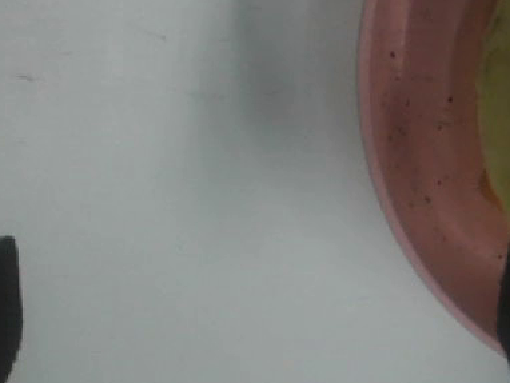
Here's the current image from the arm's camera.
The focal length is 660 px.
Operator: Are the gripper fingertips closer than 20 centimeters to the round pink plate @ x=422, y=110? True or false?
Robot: true
